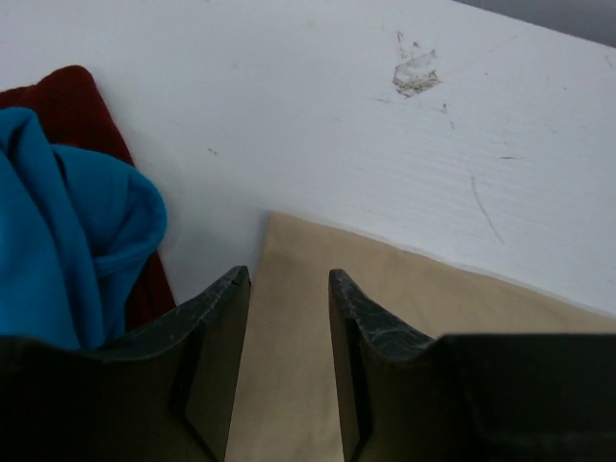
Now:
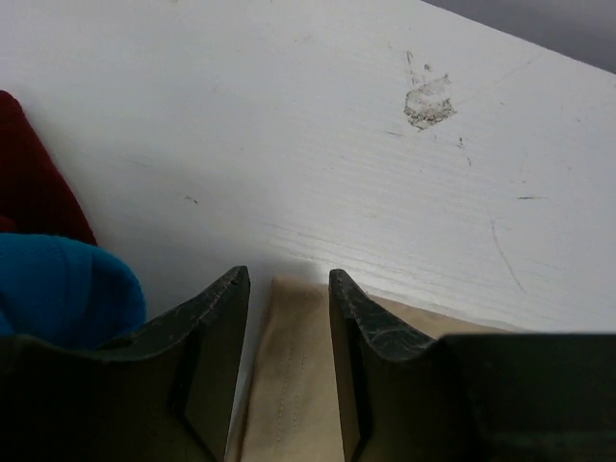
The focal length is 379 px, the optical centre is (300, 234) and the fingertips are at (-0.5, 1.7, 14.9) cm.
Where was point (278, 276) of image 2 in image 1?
[275, 210]
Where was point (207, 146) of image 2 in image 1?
[227, 111]
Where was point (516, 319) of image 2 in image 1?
[494, 266]
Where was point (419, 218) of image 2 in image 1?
[402, 172]
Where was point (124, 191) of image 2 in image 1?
[163, 144]
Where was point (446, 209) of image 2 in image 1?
[428, 165]
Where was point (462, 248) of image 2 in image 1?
[443, 200]
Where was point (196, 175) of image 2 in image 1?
[217, 133]
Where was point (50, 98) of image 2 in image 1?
[113, 74]
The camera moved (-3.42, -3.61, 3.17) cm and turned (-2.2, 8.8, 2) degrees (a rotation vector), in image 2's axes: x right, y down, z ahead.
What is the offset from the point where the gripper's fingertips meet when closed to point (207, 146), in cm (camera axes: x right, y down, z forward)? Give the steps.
In image 1: (227, 111)
Lens distortion: small
Without the rotation = (227, 111) rotated by (2.2, -8.8, -2) degrees = (158, 93)
Shift in y = 93 - 146 = -53 px
Pixels from centre = 93 - 234 = -141 px
Depth = (focal length * move down - pixels from centre * move ahead) / shift = (379 * (-3.61) - (-141) * 3.17) / (-53) = (-1368.19 - (-446.97)) / (-53) = -921.22 / (-53) = 17.4 cm
Right of the camera = (x - centre x) * depth / focal length = (207 - 300) * 17.4 / 379 = -4.3 cm
Down from the camera = (y - centre y) * depth / focal length = (146 - 234) * 17.4 / 379 = -4.0 cm
From the fingertips = (right, down, depth) - fingertips = (-4.3, -4.0, 17.4) - (-0.5, 1.7, 14.9) = (-3.8, -5.7, 2.5) cm
Between the fingers? no
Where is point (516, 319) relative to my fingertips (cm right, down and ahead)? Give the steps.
In image 1: (494, 266)
Lens distortion: small
Without the rotation = (494, 266) rotated by (2.2, -8.8, -2) degrees = (426, 244)
Shift in x = 426 - 516 = -90 px
Pixels from centre = 426 - 300 = 126 px
Depth = (focal length * move right - pixels from centre * move ahead) / shift = (379 * (-3.42) - 126 * 3.17) / (-90) = (-1296.18 - 399.42) / (-90) = -1695.6 / (-90) = 18.8 cm
Right of the camera = (x - centre x) * depth / focal length = (516 - 300) * 18.8 / 379 = 10.7 cm
Down from the camera = (y - centre y) * depth / focal length = (319 - 234) * 18.8 / 379 = 4.2 cm
From the fingertips = (right, down, depth) - fingertips = (10.7, 4.2, 18.8) - (-0.5, 1.7, 14.9) = (11.2, 2.5, 3.9) cm
Between the fingers? no
